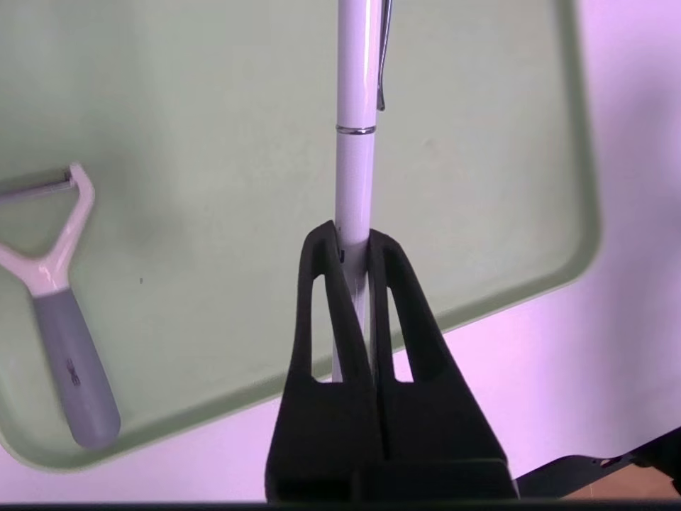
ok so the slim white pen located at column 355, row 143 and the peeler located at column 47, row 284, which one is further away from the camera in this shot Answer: the peeler
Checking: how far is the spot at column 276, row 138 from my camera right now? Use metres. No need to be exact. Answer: 0.25 m
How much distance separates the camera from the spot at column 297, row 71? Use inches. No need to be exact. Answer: 10 in
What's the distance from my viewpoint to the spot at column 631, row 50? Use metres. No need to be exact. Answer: 0.32 m
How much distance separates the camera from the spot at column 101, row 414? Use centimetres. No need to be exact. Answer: 22 cm
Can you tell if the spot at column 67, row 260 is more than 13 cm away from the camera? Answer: yes
